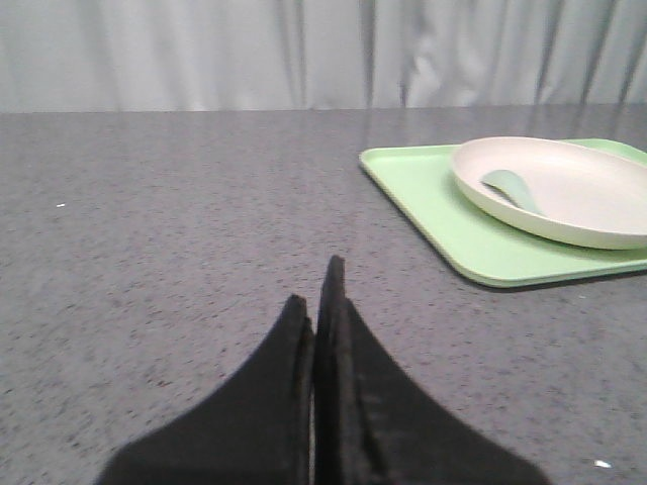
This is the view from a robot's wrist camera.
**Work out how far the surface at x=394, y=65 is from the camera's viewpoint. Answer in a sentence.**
Along the camera's viewing axis, the surface at x=394, y=65 is 30.1in out.

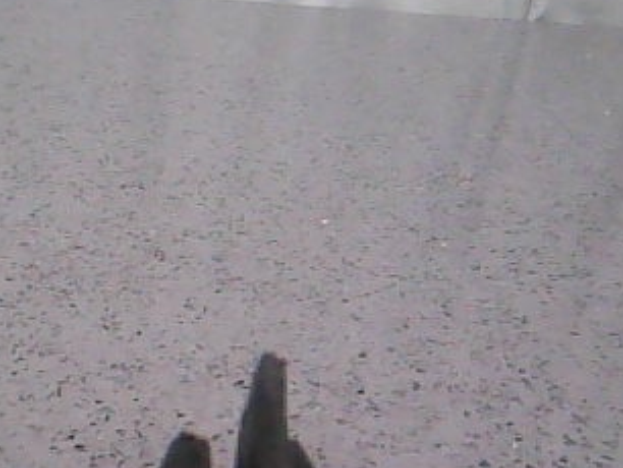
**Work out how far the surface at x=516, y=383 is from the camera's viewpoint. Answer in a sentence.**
Along the camera's viewing axis, the surface at x=516, y=383 is 11.3in out.

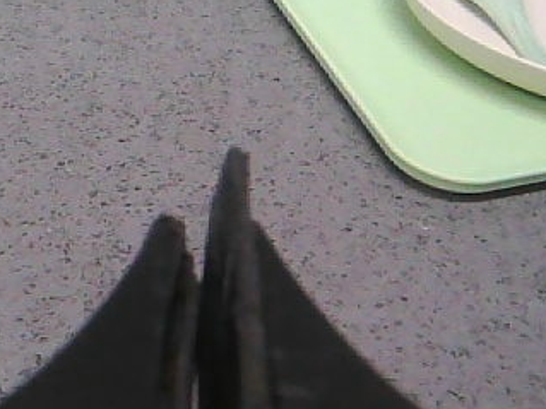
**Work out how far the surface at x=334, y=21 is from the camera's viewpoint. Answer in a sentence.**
Along the camera's viewing axis, the surface at x=334, y=21 is 19.1in out.

